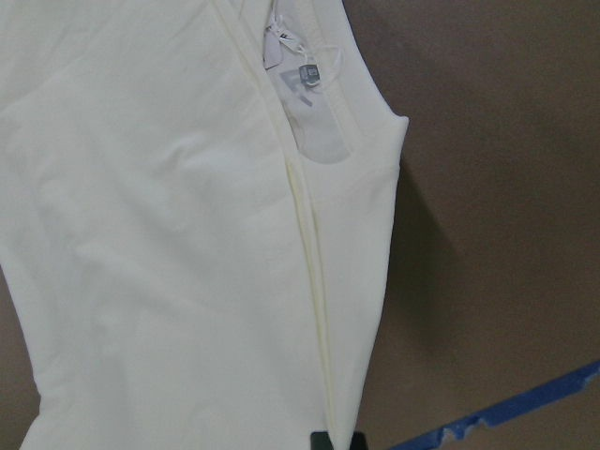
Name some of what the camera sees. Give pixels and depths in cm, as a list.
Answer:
- shirt [170, 235]: 30.4 cm

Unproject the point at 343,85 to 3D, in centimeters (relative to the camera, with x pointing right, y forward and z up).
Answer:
(2.5, 26.0, 8.3)

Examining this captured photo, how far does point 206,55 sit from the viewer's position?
0.966 feet

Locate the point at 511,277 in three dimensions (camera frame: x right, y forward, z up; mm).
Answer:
(110, 227, -28)

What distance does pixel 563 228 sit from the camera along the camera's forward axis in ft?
0.716

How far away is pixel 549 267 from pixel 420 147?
0.091 metres

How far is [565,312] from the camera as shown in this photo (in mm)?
218

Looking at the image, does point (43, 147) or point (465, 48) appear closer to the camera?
point (465, 48)

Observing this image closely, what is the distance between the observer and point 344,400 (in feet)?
0.520

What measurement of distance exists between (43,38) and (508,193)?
367mm

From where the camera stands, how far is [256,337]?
0.877ft

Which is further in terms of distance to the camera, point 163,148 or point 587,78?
point 163,148

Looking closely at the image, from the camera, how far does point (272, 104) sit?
276 millimetres

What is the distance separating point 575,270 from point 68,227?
34.6cm

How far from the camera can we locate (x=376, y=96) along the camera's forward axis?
25.2cm

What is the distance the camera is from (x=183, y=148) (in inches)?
11.88

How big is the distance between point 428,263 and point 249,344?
12.0 cm
